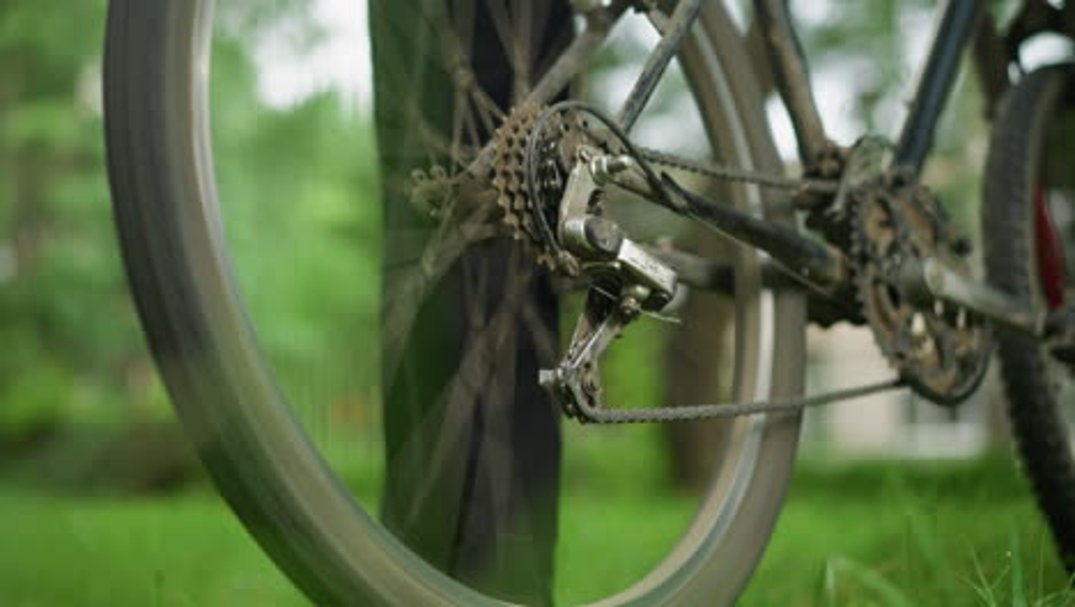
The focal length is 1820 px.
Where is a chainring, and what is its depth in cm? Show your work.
Pixel: (892, 311)
Edges: (876, 182), (954, 403)
Apparent size = sqrt((954 - 876)^2 + (403 - 182)^2) = 234 px
Physical size: about 15.5 cm
Depth = focal length * physical size / apparent size = 1820 * 15.5 / 234 = 120.6 cm
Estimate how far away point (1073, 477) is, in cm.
131.9
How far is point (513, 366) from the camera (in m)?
1.154
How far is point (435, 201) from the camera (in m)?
1.021
